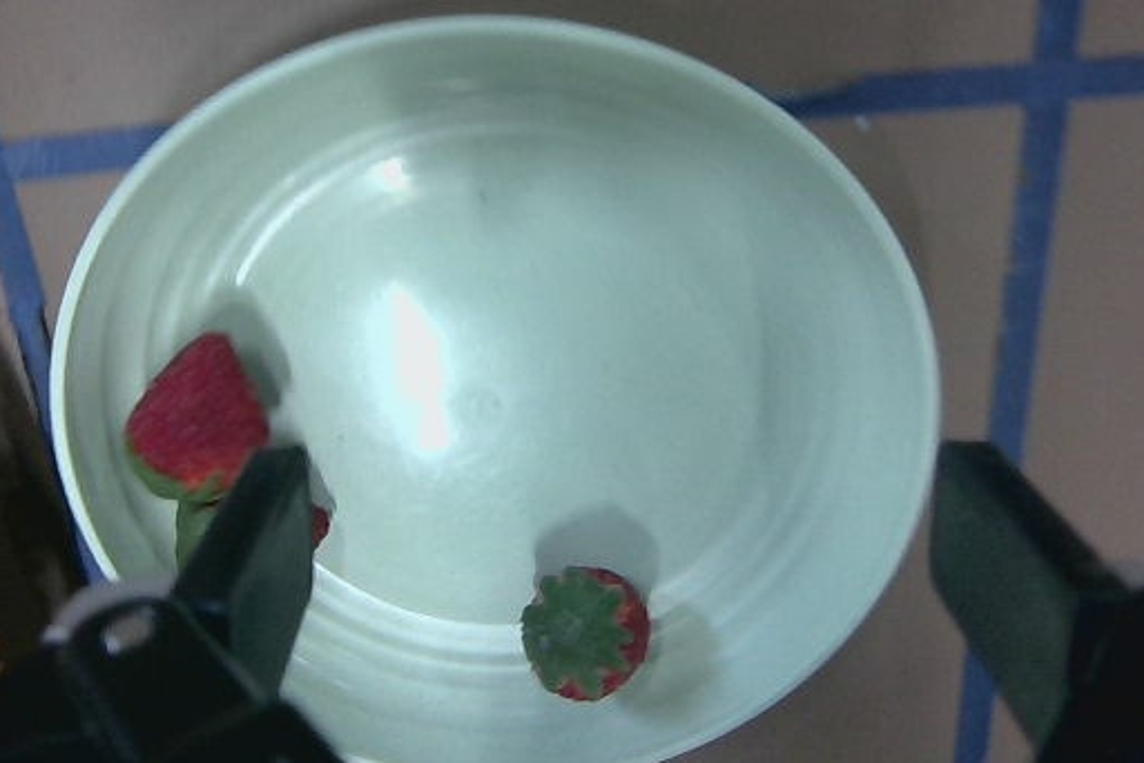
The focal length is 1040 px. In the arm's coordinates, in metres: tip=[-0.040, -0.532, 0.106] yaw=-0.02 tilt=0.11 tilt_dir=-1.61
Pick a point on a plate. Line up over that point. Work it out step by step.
Plate: pixel (547, 279)
Spot straight below the gripper: (603, 285)
Gap right in the image: about -0.013 m
Gap up in the image: about 0.002 m
Image right, in the arm's axes = (cos(yaw), sin(yaw)) = (cos(-0.02), sin(-0.02)) = (1.000, -0.020)
Image up, in the arm's axes = (-sin(yaw), cos(yaw)) = (0.020, 1.000)
Move = gap right * image right + gap up * image up = -0.013 * (1.000, -0.020) + 0.002 * (0.020, 1.000) = (-0.013, 0.002) m
Goal = tip + move = (-0.040, -0.532) + (-0.013, 0.002) = (-0.053, -0.530) m
Distance to move = sqrt((-0.013)^2 + 0.002^2) = 0.013 m
Lined up before moving (within 0.02 m)? 0.013 < 0.02, so yes
